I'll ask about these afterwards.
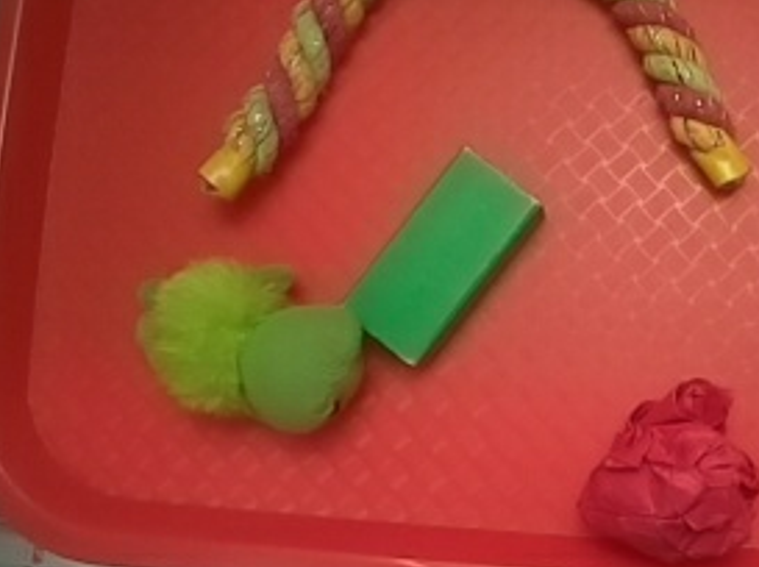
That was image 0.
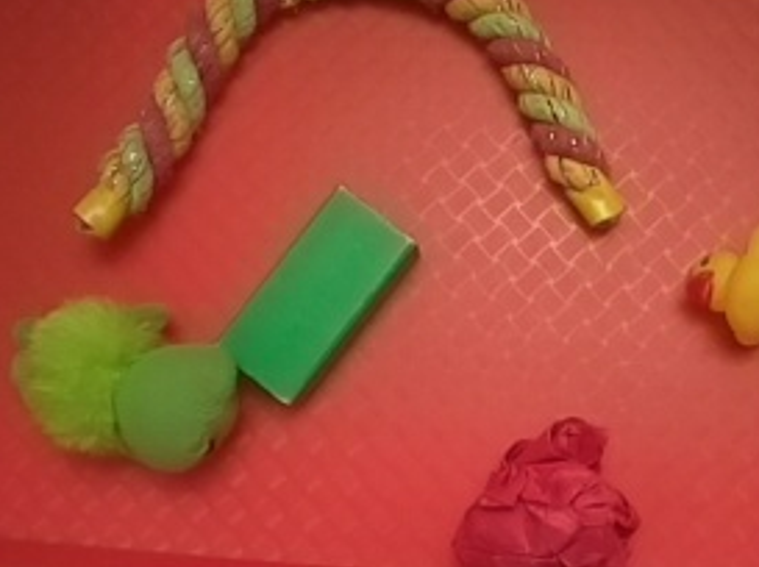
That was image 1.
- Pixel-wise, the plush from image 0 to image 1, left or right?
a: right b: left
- b
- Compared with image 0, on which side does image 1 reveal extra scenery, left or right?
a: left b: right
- b
